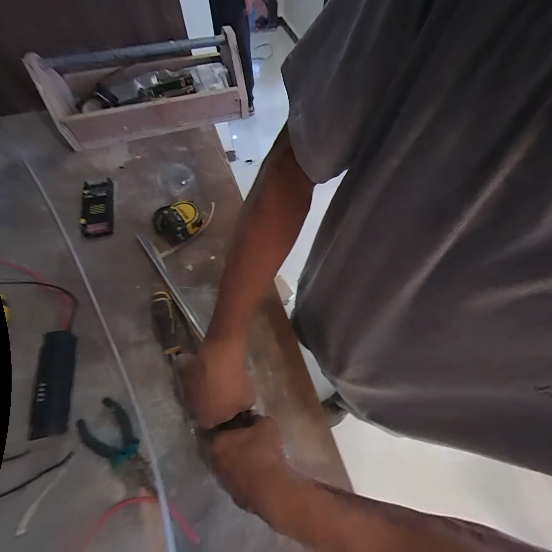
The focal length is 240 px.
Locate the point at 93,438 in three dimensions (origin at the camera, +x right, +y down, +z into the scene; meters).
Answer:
(-0.260, 0.232, 0.345)

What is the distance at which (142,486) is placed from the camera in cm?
32.8

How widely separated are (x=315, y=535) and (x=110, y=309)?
0.427 meters

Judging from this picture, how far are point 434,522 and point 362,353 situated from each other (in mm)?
165

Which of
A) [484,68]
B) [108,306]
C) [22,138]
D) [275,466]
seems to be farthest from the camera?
[22,138]

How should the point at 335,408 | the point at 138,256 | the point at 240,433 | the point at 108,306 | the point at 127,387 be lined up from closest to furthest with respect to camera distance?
the point at 240,433 → the point at 127,387 → the point at 108,306 → the point at 138,256 → the point at 335,408

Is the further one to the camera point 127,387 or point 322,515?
point 127,387

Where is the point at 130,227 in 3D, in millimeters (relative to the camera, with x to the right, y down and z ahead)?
(-305, -102, 509)

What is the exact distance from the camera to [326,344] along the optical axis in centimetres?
43.0

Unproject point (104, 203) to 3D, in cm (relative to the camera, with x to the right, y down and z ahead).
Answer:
(-36.4, -15.5, 51.3)

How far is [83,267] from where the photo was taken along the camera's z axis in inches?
17.82

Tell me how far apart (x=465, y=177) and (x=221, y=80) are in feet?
2.350

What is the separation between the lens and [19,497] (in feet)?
1.047

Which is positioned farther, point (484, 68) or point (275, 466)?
point (275, 466)

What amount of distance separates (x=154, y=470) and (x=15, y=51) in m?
0.886

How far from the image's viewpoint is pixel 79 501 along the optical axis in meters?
0.319

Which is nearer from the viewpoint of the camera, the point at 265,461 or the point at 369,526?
the point at 369,526

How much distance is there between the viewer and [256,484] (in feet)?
0.807

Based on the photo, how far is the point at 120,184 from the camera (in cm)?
54.4

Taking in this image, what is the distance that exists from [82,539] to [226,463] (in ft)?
0.739

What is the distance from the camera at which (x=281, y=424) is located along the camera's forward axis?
1.183 ft

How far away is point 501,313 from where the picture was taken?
0.519 ft

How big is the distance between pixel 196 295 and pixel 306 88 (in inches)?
13.78
